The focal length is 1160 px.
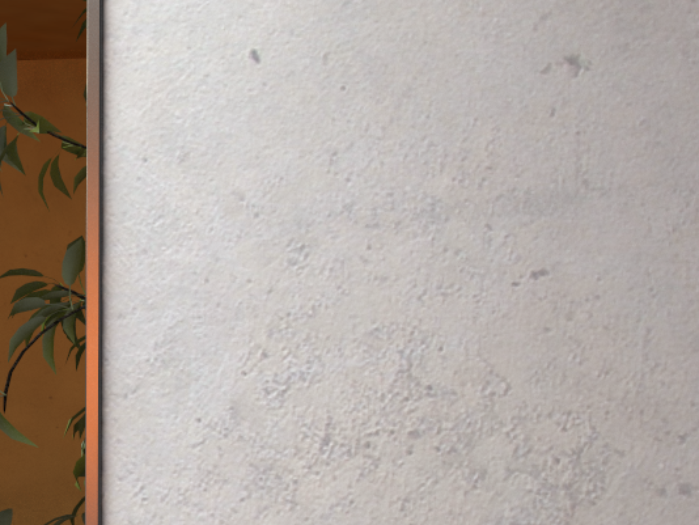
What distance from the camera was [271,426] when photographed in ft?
5.13

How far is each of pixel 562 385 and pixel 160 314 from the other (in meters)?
0.55

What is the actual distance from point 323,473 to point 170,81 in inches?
22.4

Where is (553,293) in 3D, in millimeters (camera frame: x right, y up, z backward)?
(269, -41, -1527)

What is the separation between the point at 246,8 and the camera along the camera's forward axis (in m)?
1.58

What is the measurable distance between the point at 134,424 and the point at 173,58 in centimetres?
50

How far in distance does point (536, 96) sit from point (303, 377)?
0.49 metres

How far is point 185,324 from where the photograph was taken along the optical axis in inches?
62.2

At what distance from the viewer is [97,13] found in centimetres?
160

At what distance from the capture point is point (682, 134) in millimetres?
1514

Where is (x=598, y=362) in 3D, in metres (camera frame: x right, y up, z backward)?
(0.33, -0.13, -1.52)

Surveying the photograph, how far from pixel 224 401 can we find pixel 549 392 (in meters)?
0.43

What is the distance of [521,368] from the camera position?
1528 mm

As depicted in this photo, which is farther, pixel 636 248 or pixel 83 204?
pixel 83 204

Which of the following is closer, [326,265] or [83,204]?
[326,265]

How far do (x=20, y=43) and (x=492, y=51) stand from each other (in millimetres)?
6061

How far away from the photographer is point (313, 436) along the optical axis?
156cm

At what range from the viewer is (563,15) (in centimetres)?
154

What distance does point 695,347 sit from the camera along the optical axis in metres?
1.50

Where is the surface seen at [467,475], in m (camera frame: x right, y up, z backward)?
(0.16, -0.28, -1.53)
